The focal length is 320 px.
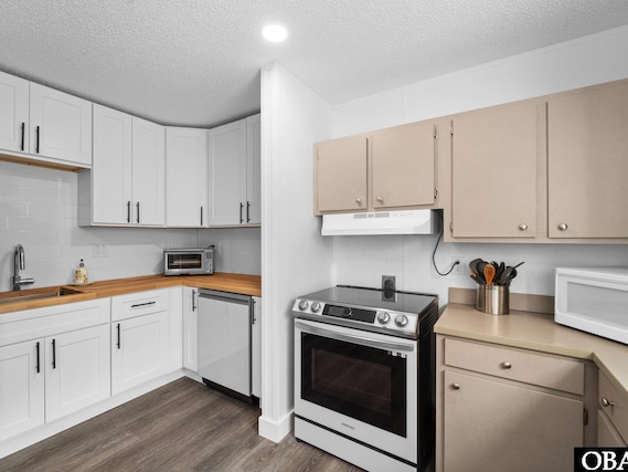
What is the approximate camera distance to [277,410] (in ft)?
7.02

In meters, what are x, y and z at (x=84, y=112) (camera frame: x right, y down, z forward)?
(-1.83, -0.99, 2.47)

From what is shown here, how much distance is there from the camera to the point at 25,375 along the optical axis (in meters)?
1.92

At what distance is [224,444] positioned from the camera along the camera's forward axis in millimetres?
2056

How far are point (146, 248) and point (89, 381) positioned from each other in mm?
1402

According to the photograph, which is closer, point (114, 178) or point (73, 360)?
point (73, 360)

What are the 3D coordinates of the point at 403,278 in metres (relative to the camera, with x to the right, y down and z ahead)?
(0.67, 0.32, 2.44)

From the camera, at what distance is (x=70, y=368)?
2.12 metres

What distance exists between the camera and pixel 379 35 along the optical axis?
181 centimetres

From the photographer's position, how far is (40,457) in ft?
6.18

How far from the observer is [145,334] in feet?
8.50

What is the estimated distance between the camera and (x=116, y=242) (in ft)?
9.90

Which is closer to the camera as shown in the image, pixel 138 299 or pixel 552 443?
pixel 552 443

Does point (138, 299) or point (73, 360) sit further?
point (138, 299)

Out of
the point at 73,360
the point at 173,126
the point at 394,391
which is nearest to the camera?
the point at 394,391

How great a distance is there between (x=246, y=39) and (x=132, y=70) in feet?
2.91

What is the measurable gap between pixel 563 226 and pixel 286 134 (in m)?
1.69

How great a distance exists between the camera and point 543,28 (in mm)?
1775

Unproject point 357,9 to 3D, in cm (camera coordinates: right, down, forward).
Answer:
(21, -113, 159)

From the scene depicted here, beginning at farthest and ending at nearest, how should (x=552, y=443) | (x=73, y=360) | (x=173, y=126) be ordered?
1. (x=173, y=126)
2. (x=73, y=360)
3. (x=552, y=443)

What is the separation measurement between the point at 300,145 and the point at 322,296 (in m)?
1.11

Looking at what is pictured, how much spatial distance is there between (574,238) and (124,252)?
11.5 ft

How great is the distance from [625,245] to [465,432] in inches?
51.9
